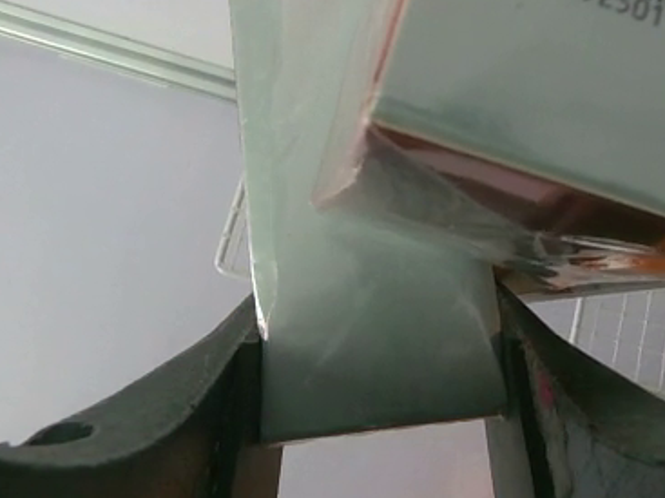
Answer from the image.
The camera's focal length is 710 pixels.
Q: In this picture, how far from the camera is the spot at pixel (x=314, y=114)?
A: 4.5 inches.
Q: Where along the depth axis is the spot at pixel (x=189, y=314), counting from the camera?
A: 30.8 inches.
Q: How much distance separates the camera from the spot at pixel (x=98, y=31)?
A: 29.6 inches.
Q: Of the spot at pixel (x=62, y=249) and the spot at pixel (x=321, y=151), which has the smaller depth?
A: The spot at pixel (x=321, y=151).
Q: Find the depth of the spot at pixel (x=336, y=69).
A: 4.4 inches.
